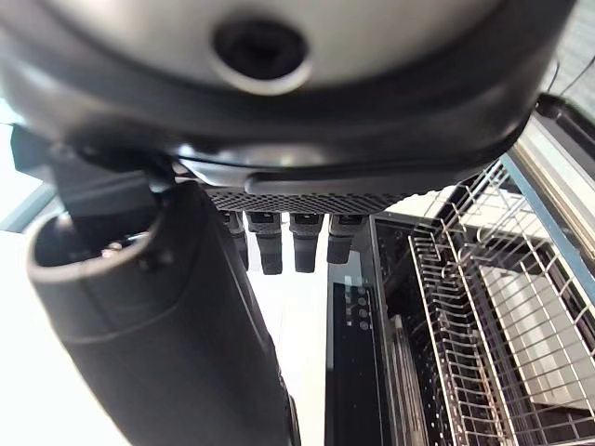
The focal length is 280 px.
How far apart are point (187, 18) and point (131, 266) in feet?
0.135

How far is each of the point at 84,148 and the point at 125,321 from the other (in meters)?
0.034

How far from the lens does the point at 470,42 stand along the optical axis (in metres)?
0.046

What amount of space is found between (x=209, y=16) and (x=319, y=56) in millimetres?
17

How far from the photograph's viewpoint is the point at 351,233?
153 millimetres

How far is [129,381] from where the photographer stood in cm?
6.1

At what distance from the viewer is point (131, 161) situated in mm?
53

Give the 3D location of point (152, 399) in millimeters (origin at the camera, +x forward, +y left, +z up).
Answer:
(63, 33, -37)

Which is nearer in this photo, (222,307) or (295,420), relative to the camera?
(222,307)

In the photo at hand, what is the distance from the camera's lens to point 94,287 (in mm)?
51

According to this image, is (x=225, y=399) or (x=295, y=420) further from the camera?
(x=295, y=420)

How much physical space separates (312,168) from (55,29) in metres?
0.048

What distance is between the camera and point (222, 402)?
0.230ft

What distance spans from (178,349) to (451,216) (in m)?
0.710

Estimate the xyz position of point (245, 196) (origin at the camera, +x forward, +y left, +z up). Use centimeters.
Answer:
(9.0, 1.6, 1.2)

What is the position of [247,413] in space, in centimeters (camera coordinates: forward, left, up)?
(7.6, 1.3, -4.9)

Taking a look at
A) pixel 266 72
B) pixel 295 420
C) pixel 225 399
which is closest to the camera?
pixel 266 72

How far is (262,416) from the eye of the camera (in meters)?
0.080

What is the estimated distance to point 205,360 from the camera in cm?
6.5

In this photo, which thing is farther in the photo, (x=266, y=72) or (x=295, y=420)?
(x=295, y=420)

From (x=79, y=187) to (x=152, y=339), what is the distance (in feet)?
0.107

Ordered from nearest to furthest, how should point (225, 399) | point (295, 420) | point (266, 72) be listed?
point (266, 72), point (225, 399), point (295, 420)

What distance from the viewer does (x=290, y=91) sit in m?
0.050
